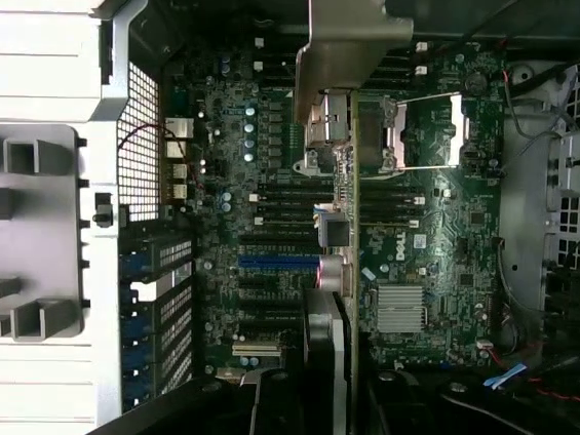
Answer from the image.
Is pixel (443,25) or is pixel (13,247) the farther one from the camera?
Pixel (13,247)
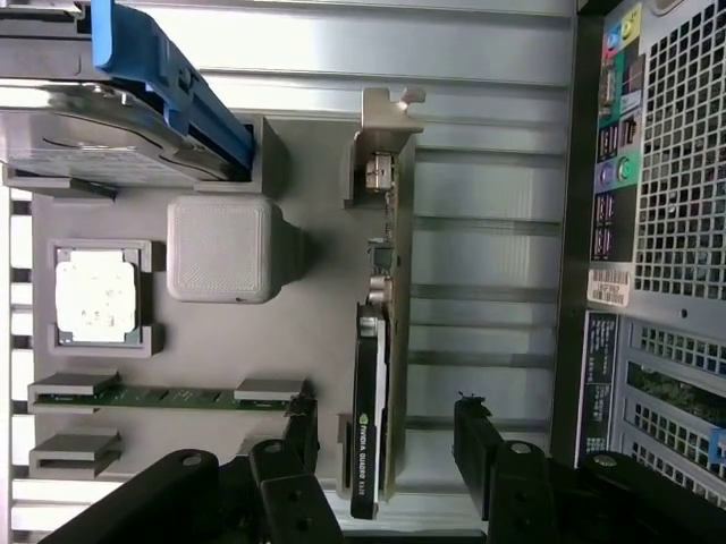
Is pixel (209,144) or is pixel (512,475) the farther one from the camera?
Pixel (209,144)
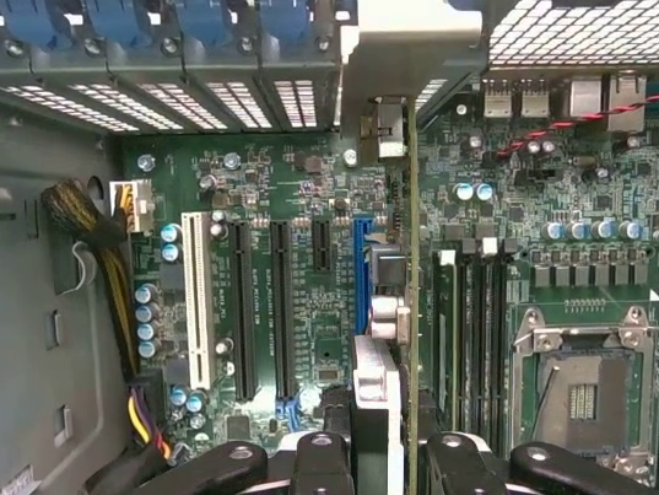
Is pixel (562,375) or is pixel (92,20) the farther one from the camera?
Pixel (562,375)
